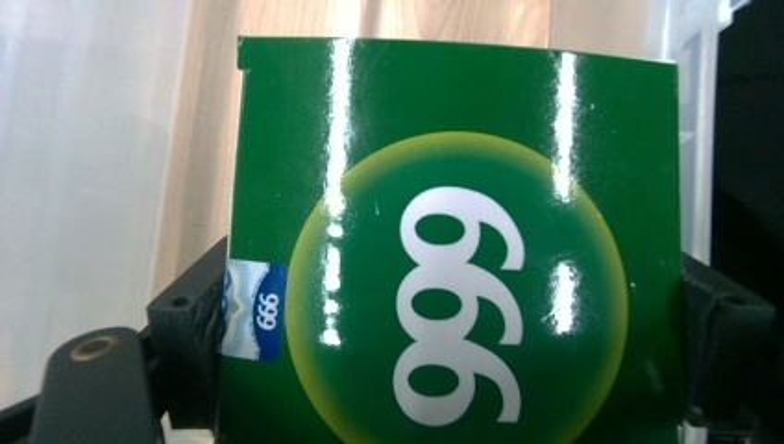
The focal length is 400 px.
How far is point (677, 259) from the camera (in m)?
0.07
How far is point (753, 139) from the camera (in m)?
0.20
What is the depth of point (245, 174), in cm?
7.0
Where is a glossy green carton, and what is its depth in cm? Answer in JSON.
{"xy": [453, 282], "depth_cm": 6.9}
